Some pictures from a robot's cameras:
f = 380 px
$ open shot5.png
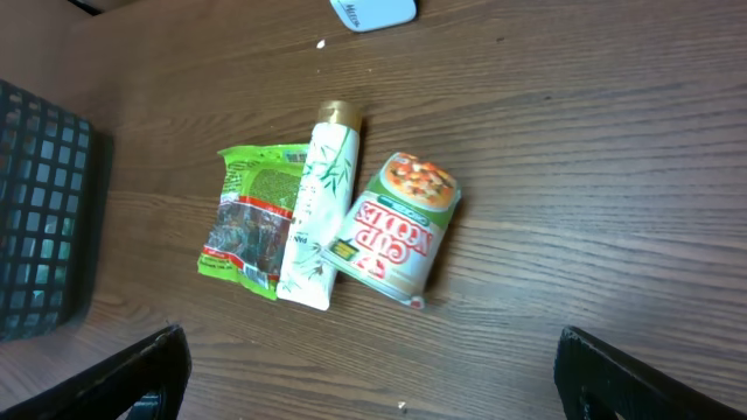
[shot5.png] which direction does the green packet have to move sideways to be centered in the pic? Right
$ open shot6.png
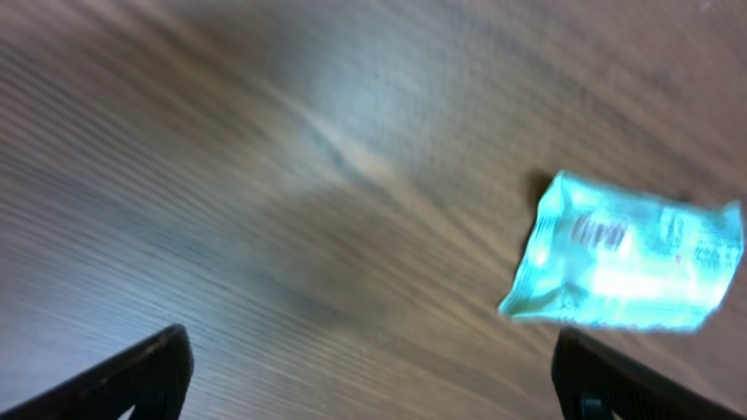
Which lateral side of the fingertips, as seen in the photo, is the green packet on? Right
